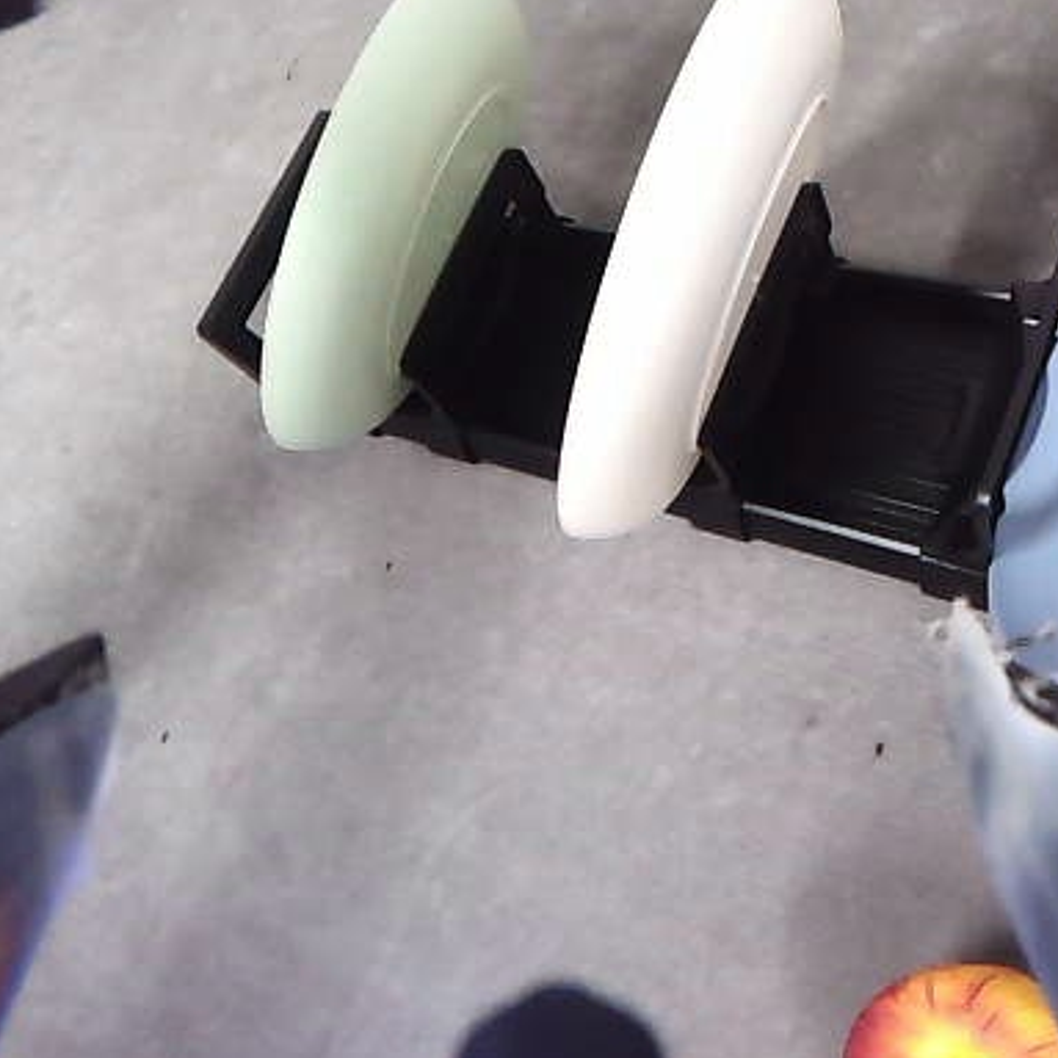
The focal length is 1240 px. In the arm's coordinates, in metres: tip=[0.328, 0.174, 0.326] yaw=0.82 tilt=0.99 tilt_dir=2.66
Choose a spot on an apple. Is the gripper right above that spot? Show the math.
Apple: at (962, 1040)
Going straight down, the gripper lands at: (884, 1010)
Gap right in the picture ≈ 0.019 m
Gap up in the picture ≈ -0.008 m
Picture right, in the arm's axes = (cos(yaw), sin(yaw)) = (cos(0.82), sin(0.82)) = (0.682, 0.731)
Picture up, in the arm's axes = (-sin(yaw), cos(yaw)) = (-0.731, 0.682)
Move = gap right · picture right + gap up · picture up = 0.019 · (0.682, 0.731) + (-0.008) · (-0.731, 0.682) = (0.019, 0.008) m
Target = tip + move = (0.328, 0.174) + (0.019, 0.008) = (0.347, 0.182) m
Length of the move = √(0.019² + 0.008²) = 0.021 m
Lined up (within 0.02 m)? 0.021 ≥ 0.02, so no
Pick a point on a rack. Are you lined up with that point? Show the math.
Rack: at (879, 421)
Going straight down, the gripper lands at: (884, 1010)
Gap right in the picture ≈ 0.022 m
Gap up in the picture ≈ 0.202 m
Picture right, in the arm's axes = (cos(yaw), sin(yaw)) = (cos(0.82), sin(0.82)) = (0.682, 0.731)
Picture up, in the arm's axes = (-sin(yaw), cos(yaw)) = (-0.731, 0.682)
Move = gap right · picture right + gap up · picture up = 0.022 · (0.682, 0.731) + 0.202 · (-0.731, 0.682) = (-0.133, 0.154) m
Target = tip + move = (0.328, 0.174) + (-0.133, 0.154) = (0.195, 0.328) m
Length of the move = √((-0.133)² + 0.154²) = 0.203 m
Lined up (within 0.02 m)? 0.203 ≥ 0.02, so no
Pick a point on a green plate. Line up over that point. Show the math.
Green plate: at (396, 186)
Going straight down, the gripper lands at: (884, 1010)
Gap right in the picture ≈ -0.105 m
Gap up in the picture ≈ 0.230 m
Picture right, in the arm's axes = (cos(yaw), sin(yaw)) = (cos(0.82), sin(0.82)) = (0.682, 0.731)
Picture up, in the arm's axes = (-sin(yaw), cos(yaw)) = (-0.731, 0.682)
Move = gap right · picture right + gap up · picture up = -0.105 · (0.682, 0.731) + 0.230 · (-0.731, 0.682) = (-0.240, 0.080) m
Target = tip + move = (0.328, 0.174) + (-0.240, 0.080) = (0.088, 0.254) m
Length of the move = √((-0.240)² + 0.080²) = 0.253 m
Lined up before the move (within 0.02 m)? 0.253 ≥ 0.02, so no
